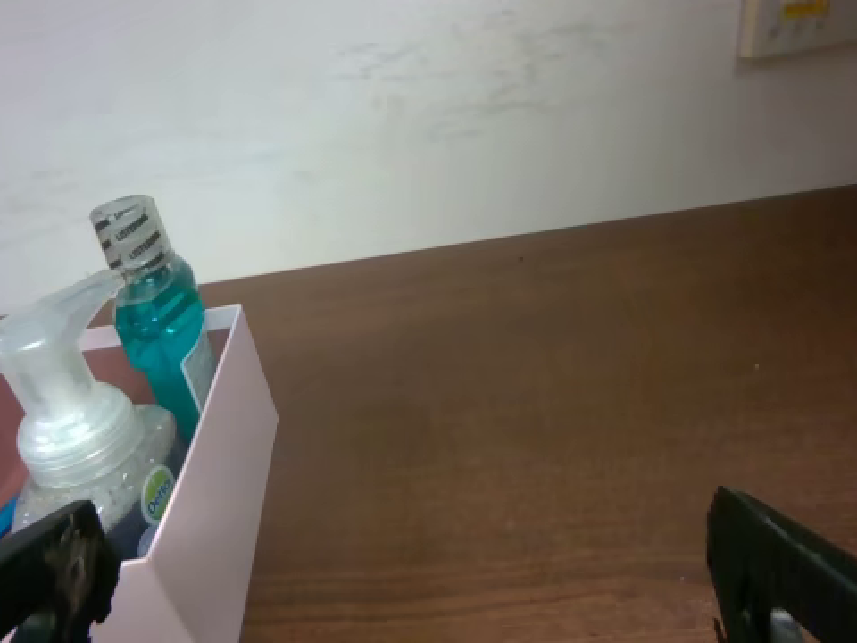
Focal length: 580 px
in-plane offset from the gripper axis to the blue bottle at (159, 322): left: 112 millimetres / down: 49 millimetres
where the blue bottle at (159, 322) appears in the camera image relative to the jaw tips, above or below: above
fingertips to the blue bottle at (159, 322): 225 millimetres
